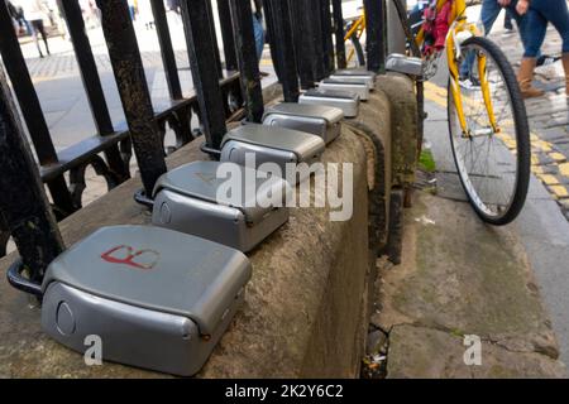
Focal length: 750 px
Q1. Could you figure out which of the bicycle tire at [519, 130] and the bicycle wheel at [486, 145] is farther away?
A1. The bicycle wheel

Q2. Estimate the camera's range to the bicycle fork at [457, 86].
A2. 113.5 in

